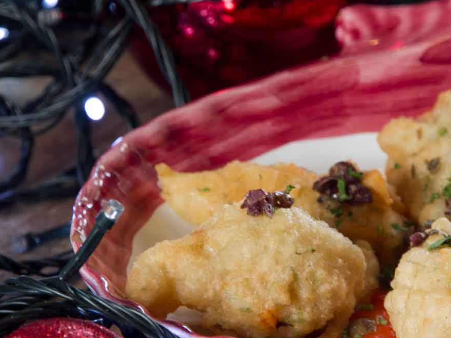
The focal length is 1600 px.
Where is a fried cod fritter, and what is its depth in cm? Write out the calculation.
Position in the image: (304, 195)
Endpoints: (159, 178), (408, 222)
Apparent span = √((408 − 159)² + (222 − 178)²) = 253 px
Actual span ≈ 7.4 cm
Depth = focal length × actual span ÷ apparent span = 1600 × 7.4 ÷ 253 = 46.8 cm
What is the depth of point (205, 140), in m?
0.516
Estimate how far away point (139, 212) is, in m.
0.484
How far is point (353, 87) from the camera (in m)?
0.540
